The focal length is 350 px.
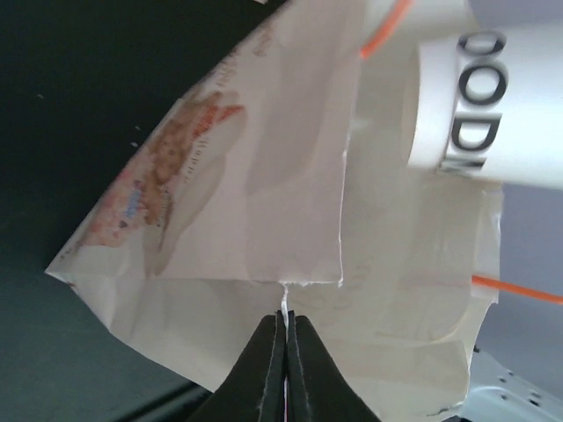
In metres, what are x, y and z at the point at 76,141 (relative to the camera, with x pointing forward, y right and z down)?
(0.294, -0.177, -0.061)

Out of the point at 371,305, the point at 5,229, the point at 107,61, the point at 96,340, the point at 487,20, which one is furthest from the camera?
the point at 487,20

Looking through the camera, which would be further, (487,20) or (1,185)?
(487,20)

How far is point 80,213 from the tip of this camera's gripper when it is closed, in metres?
0.259

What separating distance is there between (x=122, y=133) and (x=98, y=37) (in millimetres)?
92

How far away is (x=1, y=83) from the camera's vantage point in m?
0.264

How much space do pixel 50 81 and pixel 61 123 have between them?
1.44 inches

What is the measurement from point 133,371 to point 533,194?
0.638 metres

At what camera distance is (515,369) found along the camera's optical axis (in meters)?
0.641

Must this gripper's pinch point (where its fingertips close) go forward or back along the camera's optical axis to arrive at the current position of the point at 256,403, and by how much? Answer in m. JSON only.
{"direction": "back", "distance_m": 0.044}

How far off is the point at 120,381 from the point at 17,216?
6.16 inches

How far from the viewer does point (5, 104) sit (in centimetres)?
26.4

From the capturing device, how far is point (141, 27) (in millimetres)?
350

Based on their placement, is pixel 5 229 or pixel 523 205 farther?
pixel 523 205

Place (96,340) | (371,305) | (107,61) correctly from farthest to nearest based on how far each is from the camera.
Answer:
(107,61) → (96,340) → (371,305)

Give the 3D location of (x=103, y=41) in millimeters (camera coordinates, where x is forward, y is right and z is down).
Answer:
(322, -169, -162)

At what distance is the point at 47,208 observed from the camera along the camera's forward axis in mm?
272

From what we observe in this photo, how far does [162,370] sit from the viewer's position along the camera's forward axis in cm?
31.3

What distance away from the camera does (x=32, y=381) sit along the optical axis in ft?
0.821

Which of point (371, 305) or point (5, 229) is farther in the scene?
point (5, 229)

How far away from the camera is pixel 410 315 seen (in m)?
0.194

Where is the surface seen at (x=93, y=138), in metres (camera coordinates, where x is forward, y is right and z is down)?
(0.303, -0.168, -0.067)

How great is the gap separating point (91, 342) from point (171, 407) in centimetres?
9.7

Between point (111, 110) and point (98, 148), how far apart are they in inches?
1.57

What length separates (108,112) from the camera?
316 millimetres

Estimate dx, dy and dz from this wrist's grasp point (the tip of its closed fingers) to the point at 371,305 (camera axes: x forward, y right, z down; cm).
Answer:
(11.1, 5.2, 2.2)

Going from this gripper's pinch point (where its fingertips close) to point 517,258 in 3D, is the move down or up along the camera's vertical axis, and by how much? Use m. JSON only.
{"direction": "down", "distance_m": 0.047}
